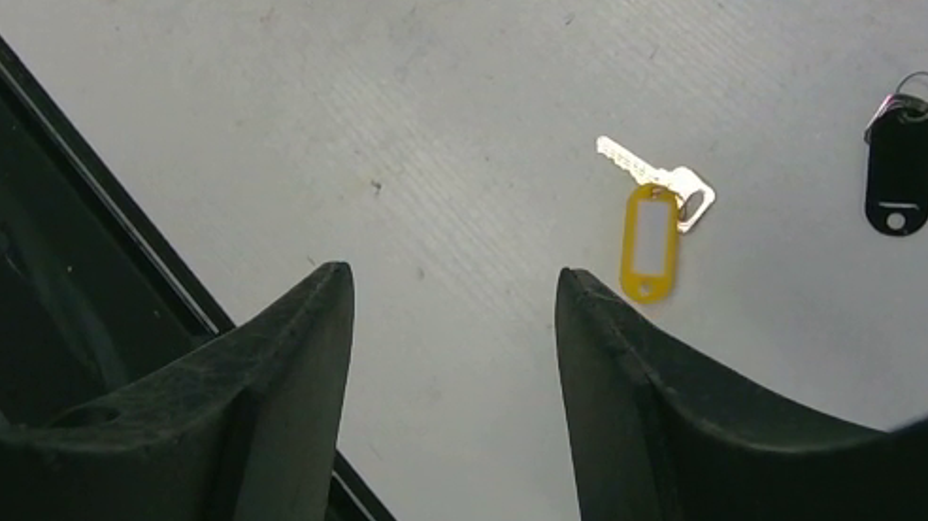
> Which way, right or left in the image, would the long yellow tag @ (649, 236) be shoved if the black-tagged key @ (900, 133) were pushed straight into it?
Left
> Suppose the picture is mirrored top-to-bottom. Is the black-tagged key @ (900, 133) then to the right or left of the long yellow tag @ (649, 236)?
Right
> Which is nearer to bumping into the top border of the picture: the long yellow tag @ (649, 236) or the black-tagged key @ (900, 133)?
The black-tagged key
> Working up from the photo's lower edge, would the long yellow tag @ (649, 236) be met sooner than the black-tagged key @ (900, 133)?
Yes
